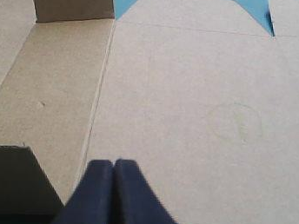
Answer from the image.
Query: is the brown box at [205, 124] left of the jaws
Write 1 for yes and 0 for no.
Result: 0
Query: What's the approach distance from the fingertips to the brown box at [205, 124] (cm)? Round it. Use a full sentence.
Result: Along the tool axis, the brown box at [205, 124] sits beyond the tool tip by 22 cm.
